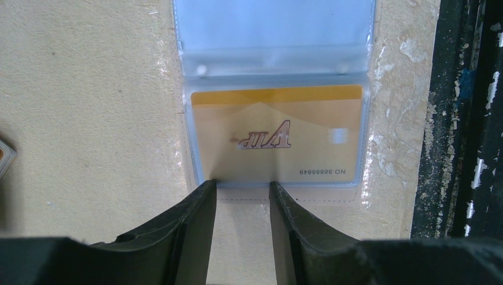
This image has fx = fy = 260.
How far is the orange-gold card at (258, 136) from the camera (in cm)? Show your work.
Actual size ≈ 8.7 cm
Endpoints: (197, 139), (359, 133)
Size in the image = √((359 − 197)² + (139 − 133)²) = 162 px
Depth = focal length × actual size ÷ size in the image = 260 × 8.7 ÷ 162 = 14.0 cm
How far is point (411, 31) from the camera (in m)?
0.125
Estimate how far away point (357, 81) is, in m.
0.131
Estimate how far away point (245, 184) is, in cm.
15.2
